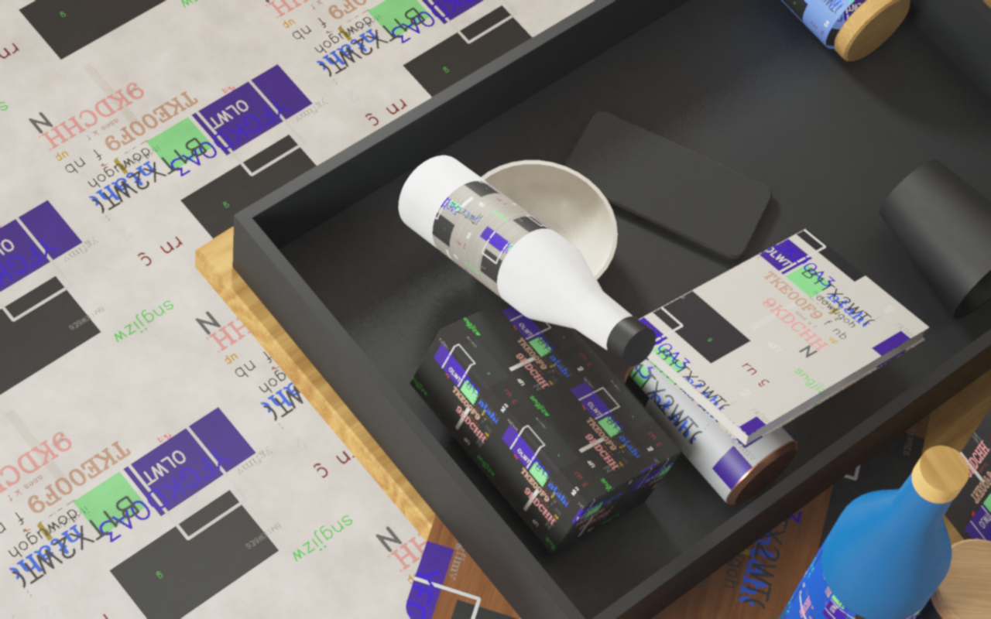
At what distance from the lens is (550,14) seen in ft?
10.005

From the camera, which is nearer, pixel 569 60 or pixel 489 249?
pixel 489 249

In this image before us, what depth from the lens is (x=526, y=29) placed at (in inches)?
119.41

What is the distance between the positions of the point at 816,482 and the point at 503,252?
0.910 ft

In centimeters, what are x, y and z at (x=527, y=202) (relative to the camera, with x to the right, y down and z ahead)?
(2.5, -8.2, 177.7)

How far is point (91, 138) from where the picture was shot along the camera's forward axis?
2878 mm

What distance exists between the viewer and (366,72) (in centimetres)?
297.2

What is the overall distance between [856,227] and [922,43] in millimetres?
193

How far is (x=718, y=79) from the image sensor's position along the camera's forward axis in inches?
73.42

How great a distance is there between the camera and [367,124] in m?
2.934

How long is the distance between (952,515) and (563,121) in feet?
1.412

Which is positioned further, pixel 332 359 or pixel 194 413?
pixel 194 413

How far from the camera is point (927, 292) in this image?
5.873 ft

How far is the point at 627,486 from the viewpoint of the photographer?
1.605 metres

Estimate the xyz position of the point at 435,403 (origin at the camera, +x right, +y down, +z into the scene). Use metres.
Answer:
(-0.043, 0.067, 1.651)

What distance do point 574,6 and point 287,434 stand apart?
0.733m

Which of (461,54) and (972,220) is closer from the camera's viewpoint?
(972,220)

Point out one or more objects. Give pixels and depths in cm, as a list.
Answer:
- bottle (886, 548): 143.9 cm
